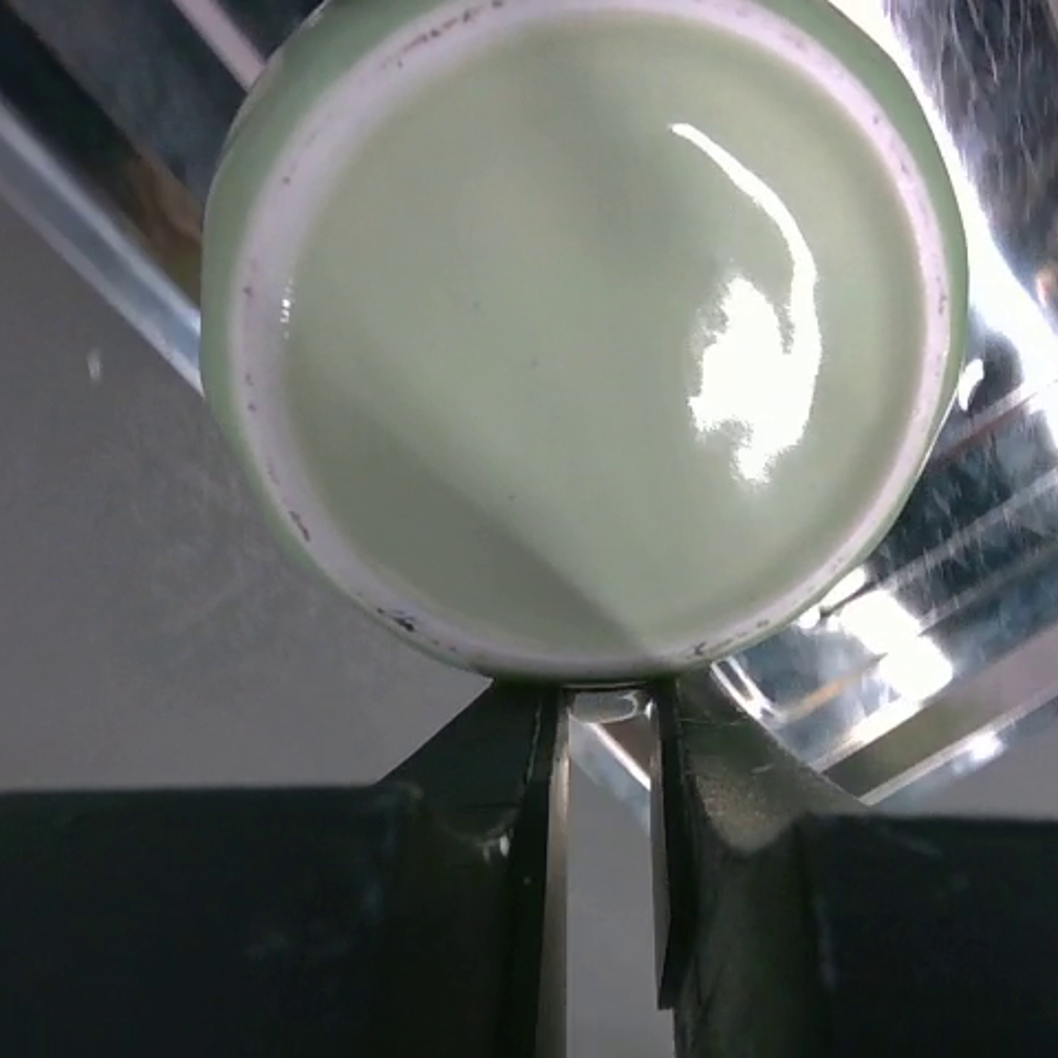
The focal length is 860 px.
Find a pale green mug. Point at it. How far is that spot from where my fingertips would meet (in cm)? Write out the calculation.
Where the fingertips would meet: pixel (614, 641), depth ≈ 14.9 cm
Pale green mug: pixel (585, 303), depth ≈ 8.0 cm
Ahead = object depth − fingertip depth = 8.0 − 14.9 = -6.9 cm
Right of the fingertips ≈ -0.3 cm
Down from the fingertips ≈ -4.0 cm
Distance = √(ahead² + right² + down²) = √((-6.9)² + (-0.3)² + (-4.0)²) = 8.0 cm
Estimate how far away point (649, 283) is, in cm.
8.0
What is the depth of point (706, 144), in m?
0.076
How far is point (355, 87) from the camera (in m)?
0.071
